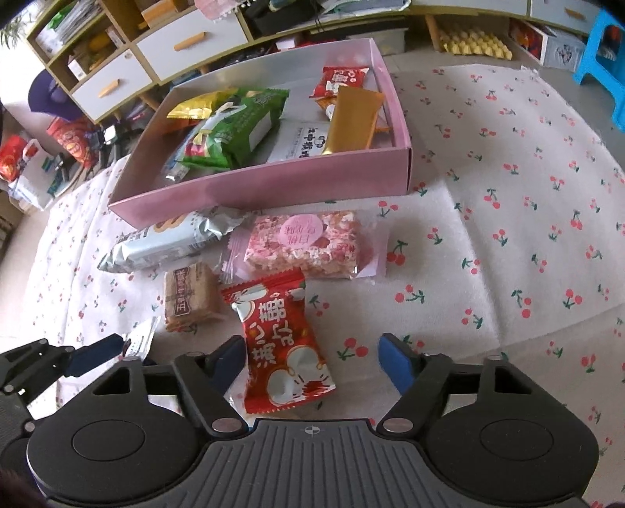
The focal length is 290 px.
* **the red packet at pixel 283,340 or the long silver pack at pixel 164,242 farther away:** the long silver pack
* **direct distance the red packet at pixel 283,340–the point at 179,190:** 0.13 metres
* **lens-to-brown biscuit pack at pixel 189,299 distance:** 0.18 metres
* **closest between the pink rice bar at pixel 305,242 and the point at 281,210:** the pink rice bar at pixel 305,242
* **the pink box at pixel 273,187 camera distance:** 0.19 metres
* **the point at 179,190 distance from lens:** 0.19 metres
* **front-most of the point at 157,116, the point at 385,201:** the point at 385,201
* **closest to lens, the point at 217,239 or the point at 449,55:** the point at 217,239
